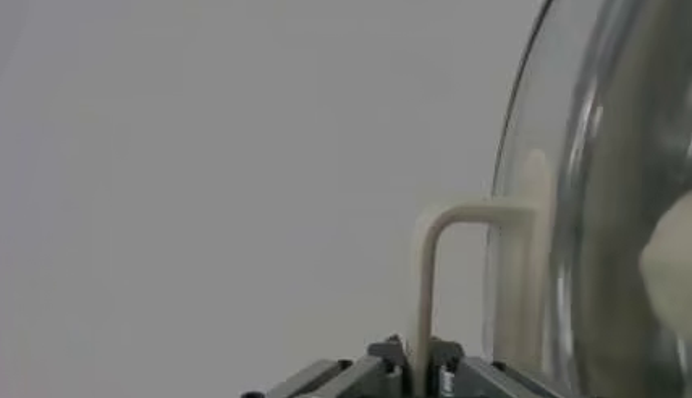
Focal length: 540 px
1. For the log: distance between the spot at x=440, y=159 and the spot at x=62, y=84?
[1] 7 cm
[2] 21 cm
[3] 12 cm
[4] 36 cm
[4] 36 cm
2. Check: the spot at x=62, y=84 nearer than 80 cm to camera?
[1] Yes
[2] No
[1] Yes
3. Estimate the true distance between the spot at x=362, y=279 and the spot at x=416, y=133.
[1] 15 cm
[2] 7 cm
[1] 15 cm
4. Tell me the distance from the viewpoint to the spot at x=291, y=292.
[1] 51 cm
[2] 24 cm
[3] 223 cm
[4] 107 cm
[1] 51 cm
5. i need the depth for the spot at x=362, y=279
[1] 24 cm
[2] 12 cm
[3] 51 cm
[3] 51 cm
